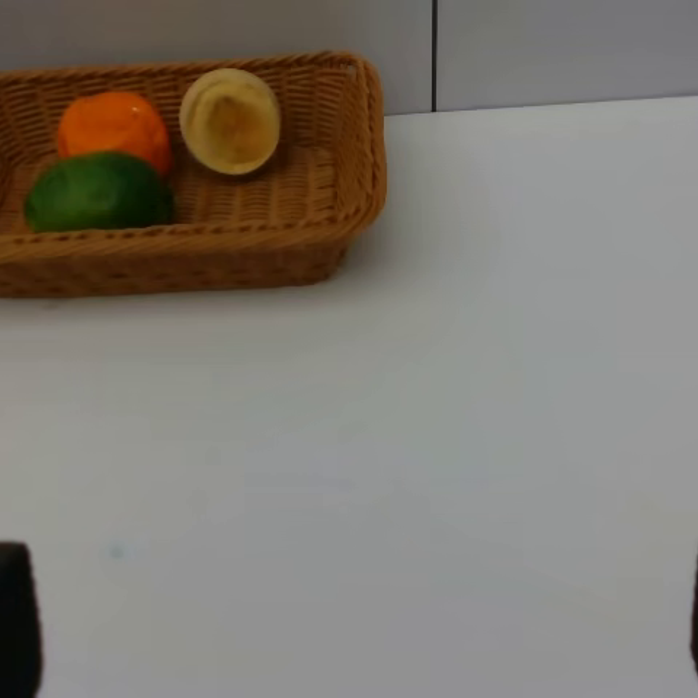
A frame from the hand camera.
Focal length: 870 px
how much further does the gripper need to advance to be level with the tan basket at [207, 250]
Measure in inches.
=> 14.4 in.
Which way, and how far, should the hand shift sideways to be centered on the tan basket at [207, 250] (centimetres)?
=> Left 7.3 cm.
